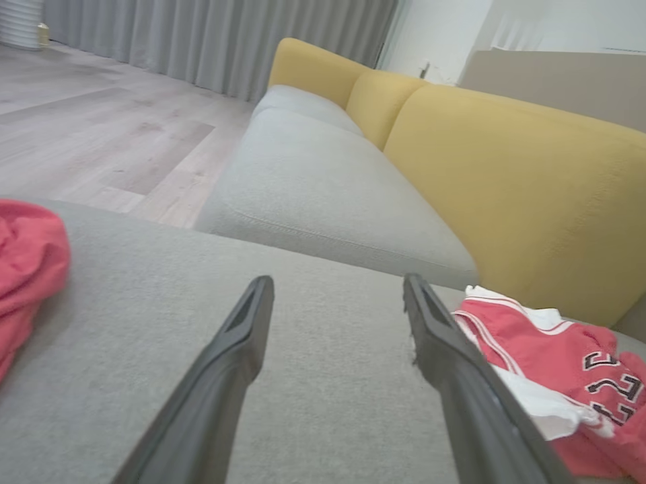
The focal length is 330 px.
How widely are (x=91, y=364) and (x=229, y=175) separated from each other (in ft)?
1.657

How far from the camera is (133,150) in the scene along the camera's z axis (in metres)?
1.457

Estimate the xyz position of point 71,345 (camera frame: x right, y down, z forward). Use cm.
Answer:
(-15.9, 6.6, 20.6)

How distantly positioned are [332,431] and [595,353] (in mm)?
303

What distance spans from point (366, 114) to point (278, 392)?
6.438 ft

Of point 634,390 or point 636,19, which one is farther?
point 636,19

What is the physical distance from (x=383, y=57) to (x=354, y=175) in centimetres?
291.1

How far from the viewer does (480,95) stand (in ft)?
3.303

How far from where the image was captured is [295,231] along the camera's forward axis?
553 millimetres

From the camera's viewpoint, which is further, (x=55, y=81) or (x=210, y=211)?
(x=55, y=81)

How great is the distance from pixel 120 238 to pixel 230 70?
11.453 ft

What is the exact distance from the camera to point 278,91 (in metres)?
2.016

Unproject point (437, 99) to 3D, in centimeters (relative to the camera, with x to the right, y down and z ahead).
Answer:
(41.2, -51.4, 118.6)

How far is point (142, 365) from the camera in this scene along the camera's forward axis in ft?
0.684

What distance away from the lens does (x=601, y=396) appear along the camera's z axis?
0.275m

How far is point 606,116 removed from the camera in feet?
2.818

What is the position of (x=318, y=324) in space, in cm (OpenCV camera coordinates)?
(-0.4, 7.3, 29.0)

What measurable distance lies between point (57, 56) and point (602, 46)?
11.271ft

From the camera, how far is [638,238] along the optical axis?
0.553 meters

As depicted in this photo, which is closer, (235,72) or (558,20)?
(558,20)

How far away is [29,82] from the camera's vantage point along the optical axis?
1.808 meters

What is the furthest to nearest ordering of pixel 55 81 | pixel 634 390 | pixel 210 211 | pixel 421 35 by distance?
pixel 421 35 → pixel 55 81 → pixel 210 211 → pixel 634 390

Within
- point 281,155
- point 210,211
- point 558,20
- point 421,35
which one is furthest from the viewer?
point 421,35
